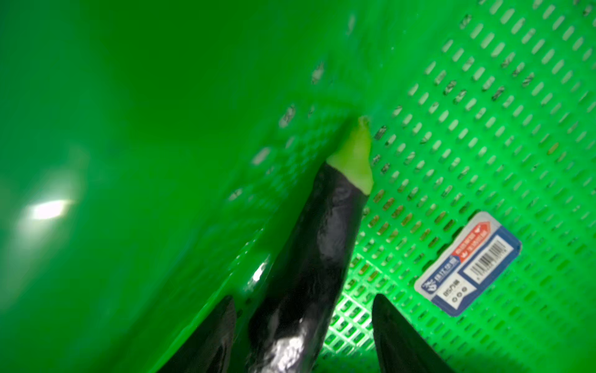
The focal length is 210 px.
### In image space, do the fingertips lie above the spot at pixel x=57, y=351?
yes

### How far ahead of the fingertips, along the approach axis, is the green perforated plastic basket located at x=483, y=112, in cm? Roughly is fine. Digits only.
5

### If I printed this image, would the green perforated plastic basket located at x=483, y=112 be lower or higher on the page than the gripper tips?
higher

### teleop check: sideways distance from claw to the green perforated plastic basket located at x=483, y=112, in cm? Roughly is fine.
right by 9

